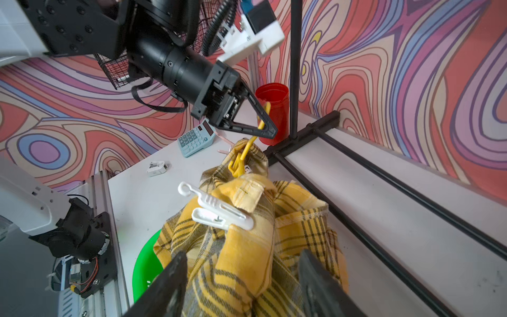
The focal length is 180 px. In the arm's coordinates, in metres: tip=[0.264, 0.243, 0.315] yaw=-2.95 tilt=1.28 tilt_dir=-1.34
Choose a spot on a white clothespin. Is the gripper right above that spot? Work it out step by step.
White clothespin: pixel (217, 214)
Spot straight below the gripper: (256, 294)
Gap right in the picture ≈ -0.031 m
Gap up in the picture ≈ 0.051 m
Picture right, in the arm's axes = (cos(yaw), sin(yaw)) = (cos(-2.95), sin(-2.95)) = (-0.982, -0.190)
Picture up, in the arm's axes = (-sin(yaw), cos(yaw)) = (0.190, -0.982)
Move = gap right · picture right + gap up · picture up = -0.031 · (-0.982, -0.190) + 0.051 · (0.190, -0.982) = (0.040, -0.044) m
Goal = tip + move = (0.264, 0.243) + (0.040, -0.044) = (0.304, 0.199) m
Length of the move = √(0.040² + (-0.044)²) = 0.059 m
Lined up (within 0.02 m)? 0.059 ≥ 0.02, so no
